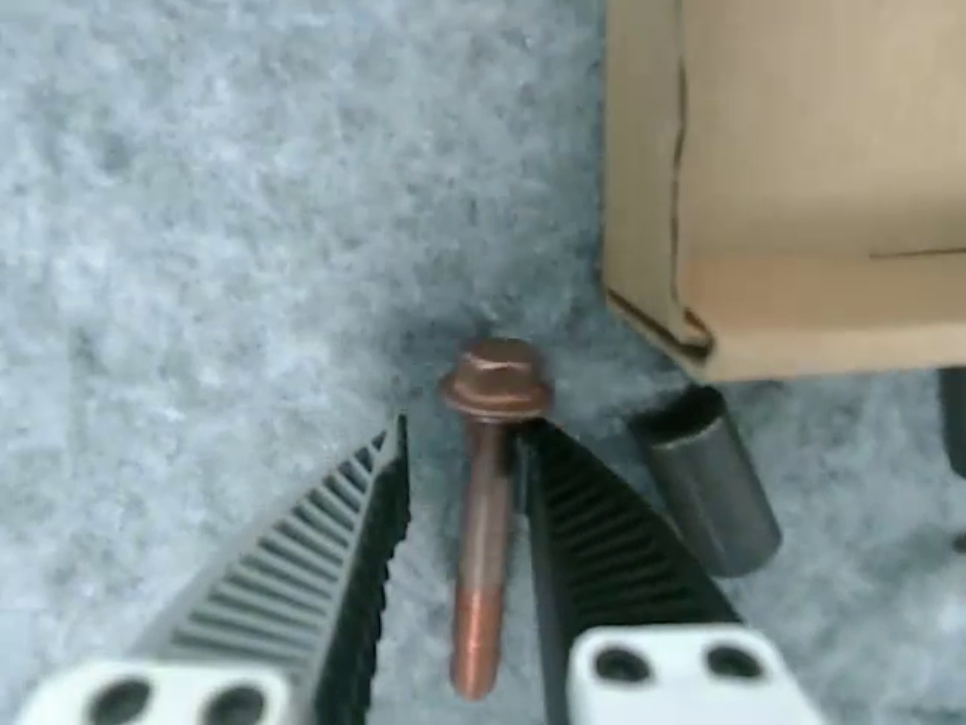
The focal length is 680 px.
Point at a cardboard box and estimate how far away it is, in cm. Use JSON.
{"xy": [815, 311], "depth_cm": 10.2}
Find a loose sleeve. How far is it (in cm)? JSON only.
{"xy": [705, 481], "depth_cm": 12.3}
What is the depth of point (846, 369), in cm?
9.6
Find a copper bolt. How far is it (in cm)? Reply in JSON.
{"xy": [486, 530], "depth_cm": 12.6}
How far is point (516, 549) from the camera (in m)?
0.138
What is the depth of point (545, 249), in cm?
12.2
